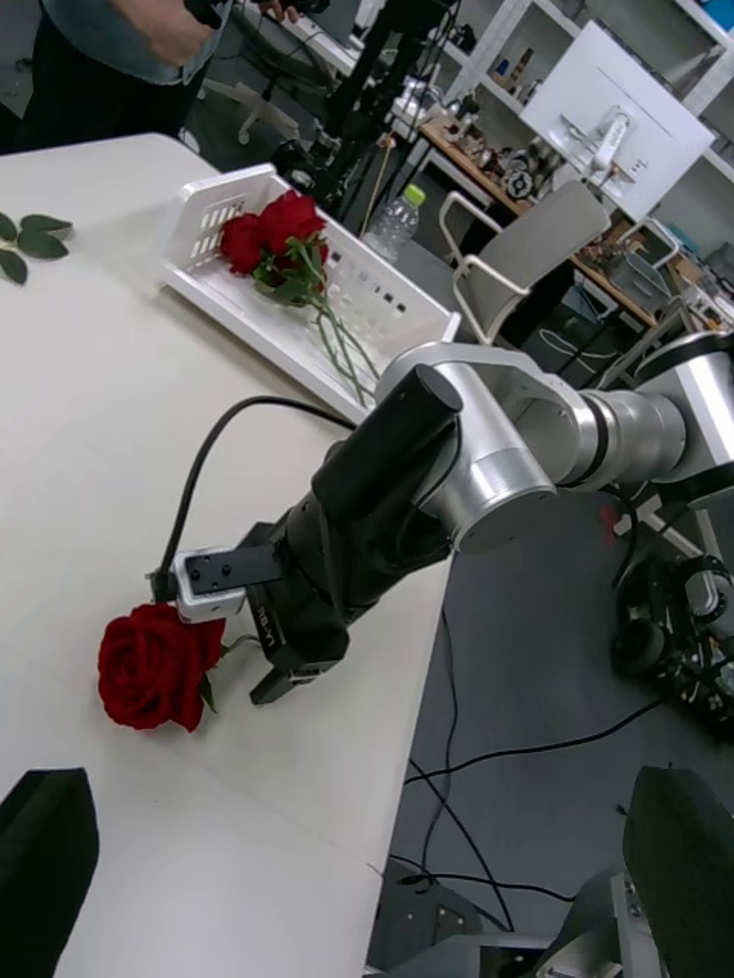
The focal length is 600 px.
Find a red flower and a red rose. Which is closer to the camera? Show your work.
Red flower: pixel (243, 242), depth ≈ 80.4 cm
Red rose: pixel (149, 667), depth ≈ 38.1 cm
Compare the depths: 38.1 < 80.4
Answer: red rose
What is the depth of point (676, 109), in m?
2.488
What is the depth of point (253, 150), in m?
3.318
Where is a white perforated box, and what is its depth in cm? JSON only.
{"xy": [383, 310], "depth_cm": 92.7}
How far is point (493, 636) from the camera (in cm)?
193.1
